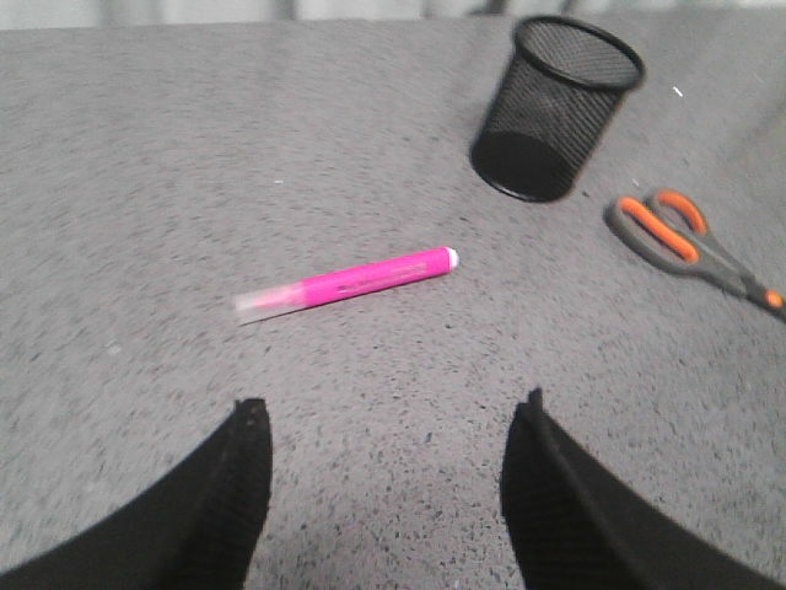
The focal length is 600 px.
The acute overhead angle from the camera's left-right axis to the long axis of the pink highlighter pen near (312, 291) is 22°.
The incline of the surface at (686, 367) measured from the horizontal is 0°.
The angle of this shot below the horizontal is 49°.
